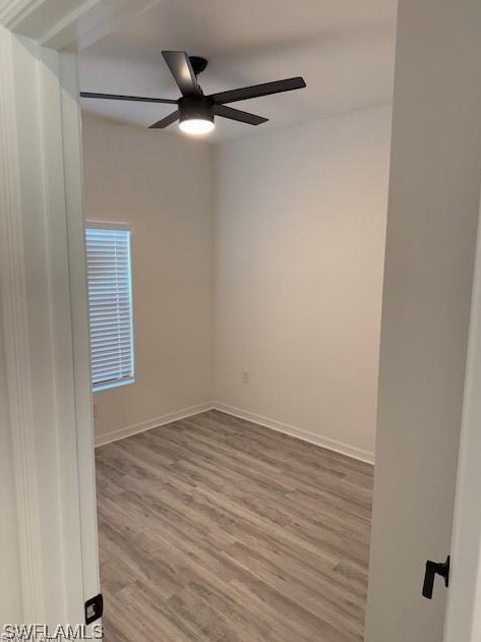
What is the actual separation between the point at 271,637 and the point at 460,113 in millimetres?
2155

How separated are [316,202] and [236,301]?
1.33m

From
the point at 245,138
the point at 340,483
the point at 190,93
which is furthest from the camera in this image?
the point at 245,138

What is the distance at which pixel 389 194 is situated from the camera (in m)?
1.20

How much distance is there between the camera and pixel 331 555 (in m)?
2.39

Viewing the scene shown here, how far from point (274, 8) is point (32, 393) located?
2.01m

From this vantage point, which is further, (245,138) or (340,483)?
(245,138)

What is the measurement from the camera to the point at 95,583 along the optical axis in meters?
0.93

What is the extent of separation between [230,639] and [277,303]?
272cm

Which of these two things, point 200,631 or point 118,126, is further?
point 118,126

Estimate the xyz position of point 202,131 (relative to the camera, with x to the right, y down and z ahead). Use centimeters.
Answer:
(-23, -116, 257)

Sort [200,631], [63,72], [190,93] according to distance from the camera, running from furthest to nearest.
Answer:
[190,93] → [200,631] → [63,72]

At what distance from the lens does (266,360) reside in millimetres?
4193

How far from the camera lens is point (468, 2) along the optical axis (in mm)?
1010

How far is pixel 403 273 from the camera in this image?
3.85 feet

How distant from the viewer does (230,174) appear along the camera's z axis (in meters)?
4.31

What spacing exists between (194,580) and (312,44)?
290 cm

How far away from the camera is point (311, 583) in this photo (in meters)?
2.18

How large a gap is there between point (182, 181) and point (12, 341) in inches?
144

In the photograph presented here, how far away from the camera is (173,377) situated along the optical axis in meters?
4.32

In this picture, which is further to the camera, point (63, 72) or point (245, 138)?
point (245, 138)

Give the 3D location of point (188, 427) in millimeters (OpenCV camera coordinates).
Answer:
(-520, 1071, 4205)

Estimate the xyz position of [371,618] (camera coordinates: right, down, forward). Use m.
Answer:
(0.42, 0.95, 1.34)
